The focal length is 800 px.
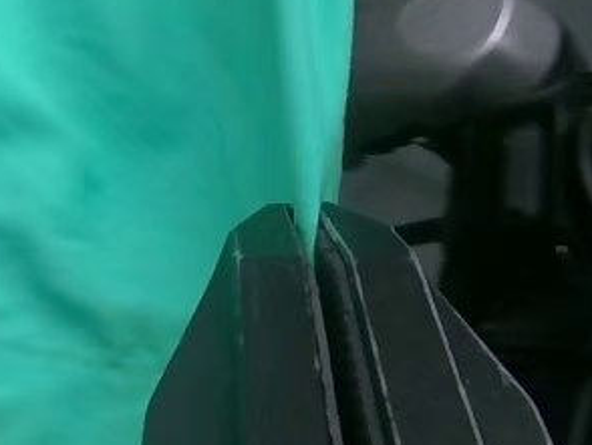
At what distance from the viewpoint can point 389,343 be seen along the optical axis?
0.227ft

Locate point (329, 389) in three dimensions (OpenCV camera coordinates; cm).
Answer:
(0.3, 1.4, 6.7)

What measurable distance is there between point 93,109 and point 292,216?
59mm

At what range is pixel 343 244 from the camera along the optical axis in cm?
8.1

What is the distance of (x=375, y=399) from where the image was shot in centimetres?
6.5

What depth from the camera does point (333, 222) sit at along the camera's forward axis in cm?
8.6

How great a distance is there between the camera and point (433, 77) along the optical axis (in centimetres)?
39.2

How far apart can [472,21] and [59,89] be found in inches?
11.47

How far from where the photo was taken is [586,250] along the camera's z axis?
312 millimetres

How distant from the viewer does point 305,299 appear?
74mm

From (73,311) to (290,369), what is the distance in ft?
0.22

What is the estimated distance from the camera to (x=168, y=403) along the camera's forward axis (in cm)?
6.9

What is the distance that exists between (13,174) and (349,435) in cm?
8.6

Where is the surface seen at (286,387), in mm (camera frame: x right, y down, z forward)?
(-1, 13, 66)

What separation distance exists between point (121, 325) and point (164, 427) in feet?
0.19

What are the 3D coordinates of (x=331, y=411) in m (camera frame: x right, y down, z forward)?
(0.003, 0.015, 0.065)

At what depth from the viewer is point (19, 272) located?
125 millimetres
